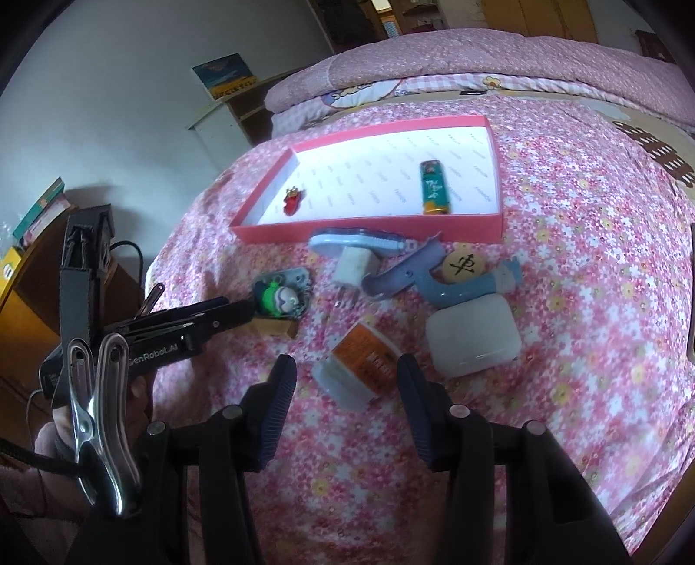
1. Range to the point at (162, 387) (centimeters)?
Estimated at 24.4 cm.
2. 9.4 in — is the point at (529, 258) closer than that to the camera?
Yes
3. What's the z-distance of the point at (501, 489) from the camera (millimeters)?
The point at (501, 489) sits about 97 mm away.
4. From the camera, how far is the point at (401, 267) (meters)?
About 0.190 m.
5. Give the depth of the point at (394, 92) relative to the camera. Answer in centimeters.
Roughly 62.3 cm from the viewpoint.
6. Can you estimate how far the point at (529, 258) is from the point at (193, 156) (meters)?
About 1.771 m apart.
